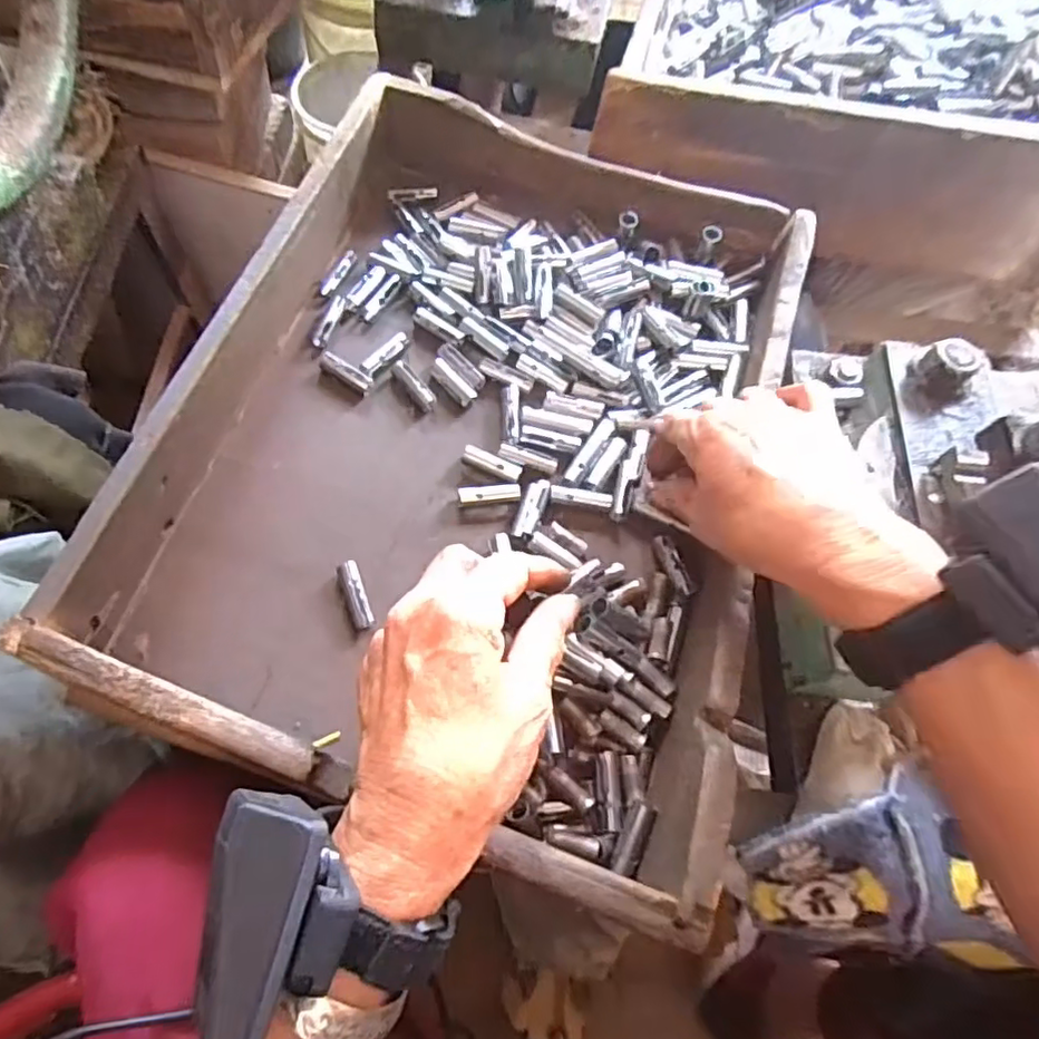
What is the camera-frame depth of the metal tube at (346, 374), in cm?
43.5
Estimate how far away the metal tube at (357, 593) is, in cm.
38.5
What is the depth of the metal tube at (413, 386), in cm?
44.1
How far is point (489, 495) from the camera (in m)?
0.40
